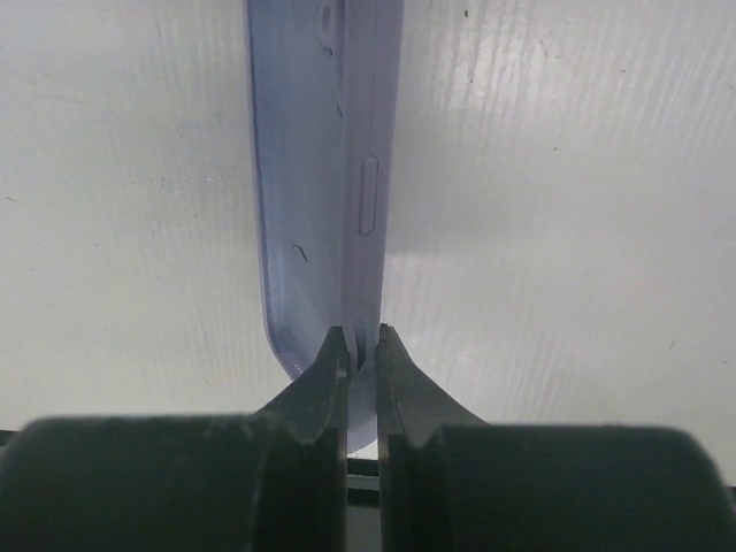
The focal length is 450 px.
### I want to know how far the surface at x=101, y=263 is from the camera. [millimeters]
186

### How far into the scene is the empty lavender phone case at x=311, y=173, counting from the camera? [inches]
6.0

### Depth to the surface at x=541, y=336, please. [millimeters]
198

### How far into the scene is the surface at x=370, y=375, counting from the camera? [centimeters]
12.1

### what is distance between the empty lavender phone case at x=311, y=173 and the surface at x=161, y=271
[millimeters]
83

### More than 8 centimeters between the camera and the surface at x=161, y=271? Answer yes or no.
Yes

